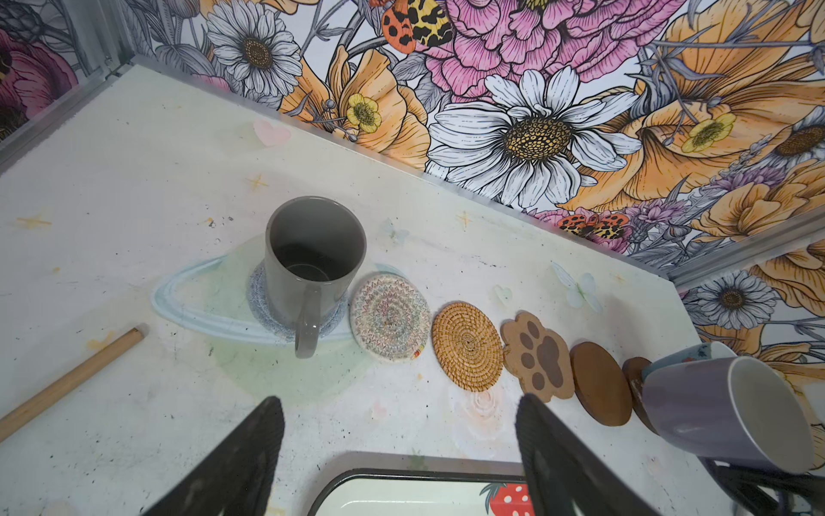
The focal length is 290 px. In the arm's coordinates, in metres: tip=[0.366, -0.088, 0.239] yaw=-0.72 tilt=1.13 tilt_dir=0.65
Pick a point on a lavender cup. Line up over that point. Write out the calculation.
Lavender cup: at (723, 411)
Spot straight below the gripper: (304, 452)
Gap right in the image ≈ 0.352 m
Gap up in the image ≈ 0.026 m
Image right, in the arm's axes = (cos(yaw), sin(yaw)) = (cos(-0.72), sin(-0.72)) = (0.752, -0.659)
Image up, in the arm's axes = (-sin(yaw), cos(yaw)) = (0.659, 0.752)
Move = gap right · image right + gap up · image up = 0.352 · (0.752, -0.659) + 0.026 · (0.659, 0.752) = (0.282, -0.212) m
Goal = tip + move = (0.366, -0.088) + (0.282, -0.212) = (0.648, -0.300) m
Distance to move = √(0.282² + (-0.212)²) = 0.353 m
Lined up before moving (within 0.02 m)? 0.353 ≥ 0.02, so no
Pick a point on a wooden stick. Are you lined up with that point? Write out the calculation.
Wooden stick: at (71, 379)
Spot straight below the gripper: (304, 452)
Gap right in the image ≈ -0.182 m
Gap up in the image ≈ 0.042 m
Image right, in the arm's axes = (cos(yaw), sin(yaw)) = (cos(-0.72), sin(-0.72)) = (0.752, -0.659)
Image up, in the arm's axes = (-sin(yaw), cos(yaw)) = (0.659, 0.752)
Move = gap right · image right + gap up · image up = -0.182 · (0.752, -0.659) + 0.042 · (0.659, 0.752) = (-0.109, 0.152) m
Goal = tip + move = (0.366, -0.088) + (-0.109, 0.152) = (0.257, 0.064) m
Distance to move = √((-0.109)² + 0.152²) = 0.187 m
Lined up (within 0.02 m)? 0.187 ≥ 0.02, so no
